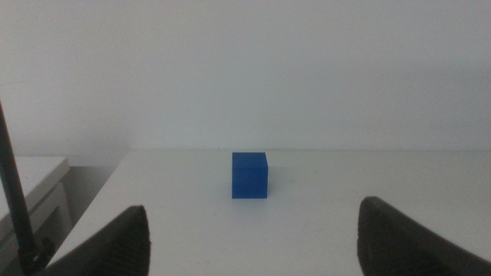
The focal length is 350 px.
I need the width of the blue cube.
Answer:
about 4.8 cm
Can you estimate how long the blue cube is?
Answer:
about 6.8 cm
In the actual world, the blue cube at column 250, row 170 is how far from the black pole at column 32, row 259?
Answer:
about 28.0 cm
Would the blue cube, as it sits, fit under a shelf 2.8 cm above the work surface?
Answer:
no
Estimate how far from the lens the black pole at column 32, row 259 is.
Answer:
about 40.3 cm
